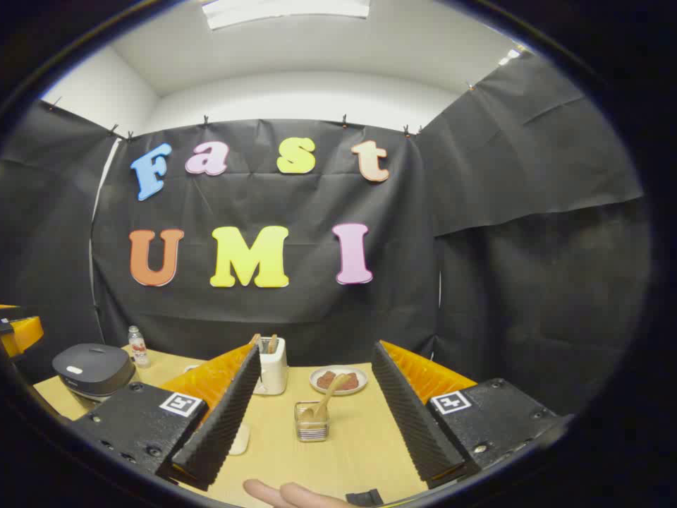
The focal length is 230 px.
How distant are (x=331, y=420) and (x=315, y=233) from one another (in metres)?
0.856

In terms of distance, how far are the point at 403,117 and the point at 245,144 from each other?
3.852 feet

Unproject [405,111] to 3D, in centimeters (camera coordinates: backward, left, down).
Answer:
(-139.8, -57.1, -125.3)

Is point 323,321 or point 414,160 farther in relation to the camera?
point 414,160

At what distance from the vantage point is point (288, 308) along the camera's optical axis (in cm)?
95.9

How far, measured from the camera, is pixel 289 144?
1.108 meters

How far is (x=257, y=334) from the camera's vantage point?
709 millimetres

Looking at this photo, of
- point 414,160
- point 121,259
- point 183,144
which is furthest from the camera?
point 414,160

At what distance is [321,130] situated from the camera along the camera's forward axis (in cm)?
117.3

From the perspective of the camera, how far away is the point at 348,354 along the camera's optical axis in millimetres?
985

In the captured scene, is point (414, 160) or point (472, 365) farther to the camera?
point (414, 160)

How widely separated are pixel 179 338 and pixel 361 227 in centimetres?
105.7

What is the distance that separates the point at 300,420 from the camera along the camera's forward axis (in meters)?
0.401

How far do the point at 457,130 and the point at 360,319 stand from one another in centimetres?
122.4

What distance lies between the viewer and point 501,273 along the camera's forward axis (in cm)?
74.7

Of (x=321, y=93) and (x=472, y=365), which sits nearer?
(x=472, y=365)

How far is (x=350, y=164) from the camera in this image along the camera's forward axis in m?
1.169

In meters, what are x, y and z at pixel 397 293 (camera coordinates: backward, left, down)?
(-1.076, -0.292, 0.215)

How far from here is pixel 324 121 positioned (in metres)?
1.193

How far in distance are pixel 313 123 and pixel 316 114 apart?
15.8cm

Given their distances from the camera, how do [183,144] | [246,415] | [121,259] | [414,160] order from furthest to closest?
[414,160], [183,144], [121,259], [246,415]

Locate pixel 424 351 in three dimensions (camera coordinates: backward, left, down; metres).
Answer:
(-1.057, -0.476, 0.583)

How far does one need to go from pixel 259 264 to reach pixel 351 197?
584mm
